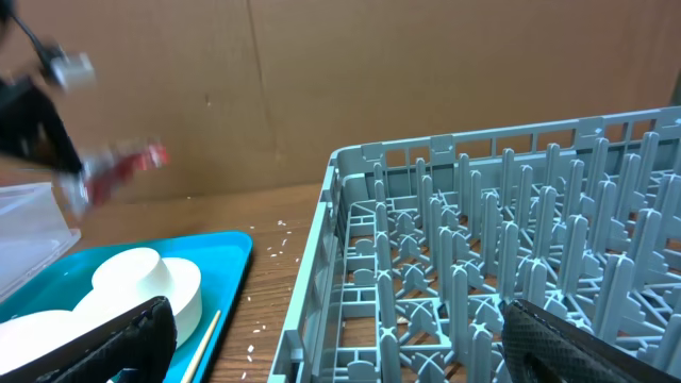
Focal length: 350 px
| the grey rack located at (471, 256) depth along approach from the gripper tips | 0.24 m |
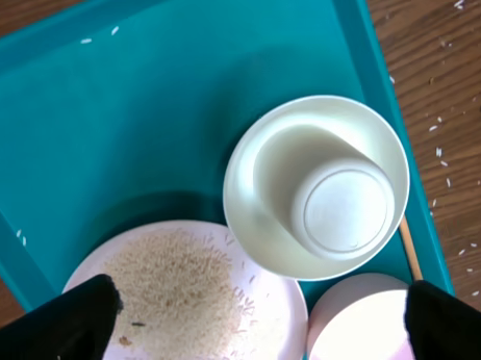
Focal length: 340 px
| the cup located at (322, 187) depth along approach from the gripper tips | 0.08 m |
